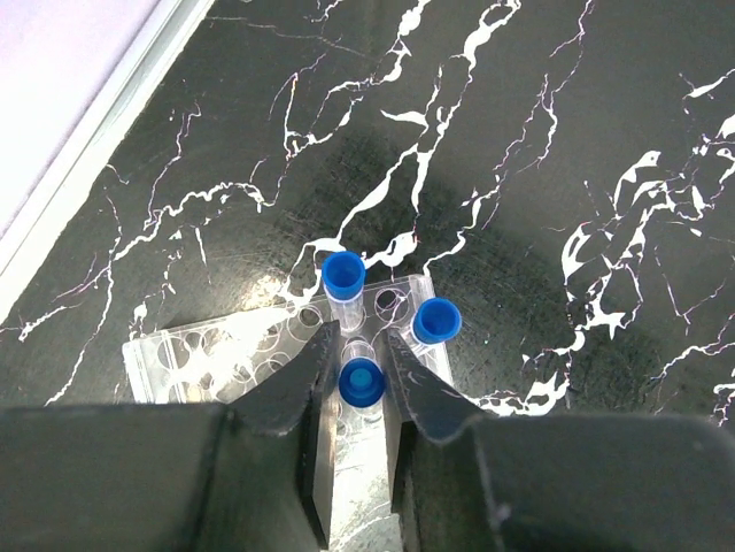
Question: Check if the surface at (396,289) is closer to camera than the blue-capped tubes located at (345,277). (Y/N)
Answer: N

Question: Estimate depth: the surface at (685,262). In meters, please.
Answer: Close to 0.23 m.

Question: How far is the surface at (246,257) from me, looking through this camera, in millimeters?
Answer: It's 219 mm away.

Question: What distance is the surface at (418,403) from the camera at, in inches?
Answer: The depth is 3 in.

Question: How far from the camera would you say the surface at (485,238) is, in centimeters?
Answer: Somewhere near 22 cm.

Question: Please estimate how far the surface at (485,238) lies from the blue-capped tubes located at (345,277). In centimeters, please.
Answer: About 11 cm, straight-line.

